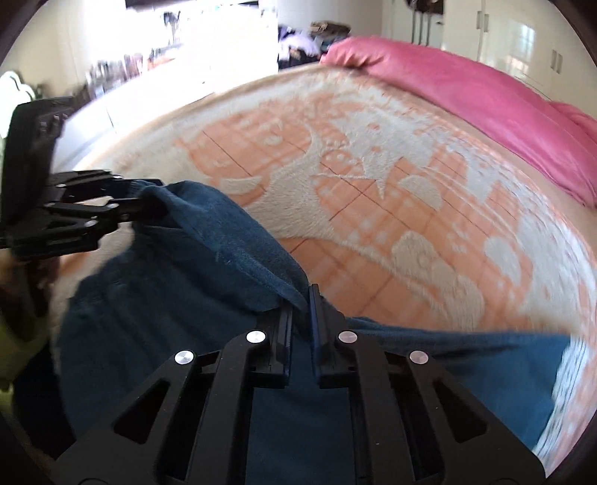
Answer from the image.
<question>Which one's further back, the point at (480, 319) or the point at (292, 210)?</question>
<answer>the point at (292, 210)</answer>
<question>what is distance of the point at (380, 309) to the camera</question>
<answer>about 162 millimeters</answer>
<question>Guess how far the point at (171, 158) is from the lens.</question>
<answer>about 307 millimeters</answer>
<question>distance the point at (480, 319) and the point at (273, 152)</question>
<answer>about 306 millimeters</answer>
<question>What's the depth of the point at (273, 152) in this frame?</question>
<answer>about 292 millimeters</answer>
